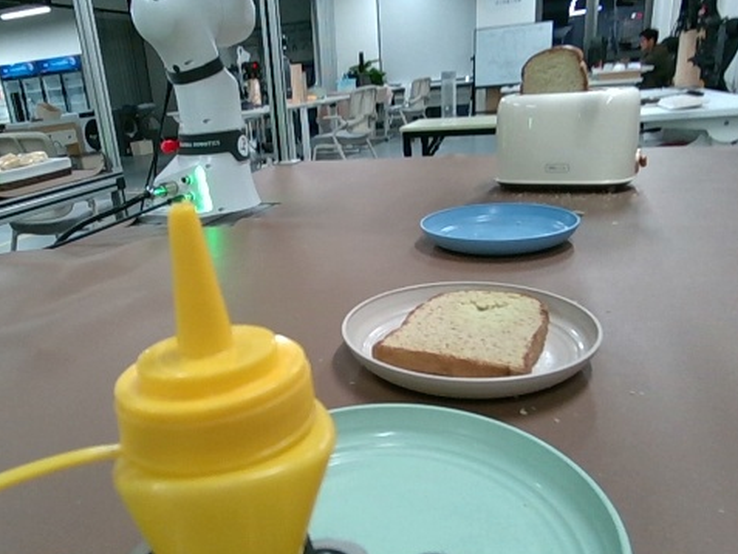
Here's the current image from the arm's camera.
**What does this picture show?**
A brown-topped table holds a yellow squeeze bottle, three plates, sliced bread and a toaster, with a white robot arm and an office-like room behind.

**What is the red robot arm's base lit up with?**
The robot arm is white, not red; its base has a green light.

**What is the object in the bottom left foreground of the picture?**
A yellow squeeze bottle

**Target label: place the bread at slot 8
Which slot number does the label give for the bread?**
Slot 8

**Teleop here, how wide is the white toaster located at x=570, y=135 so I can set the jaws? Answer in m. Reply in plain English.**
Close to 0.154 m.

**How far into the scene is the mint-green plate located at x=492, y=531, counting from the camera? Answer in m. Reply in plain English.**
Maybe 0.288 m.

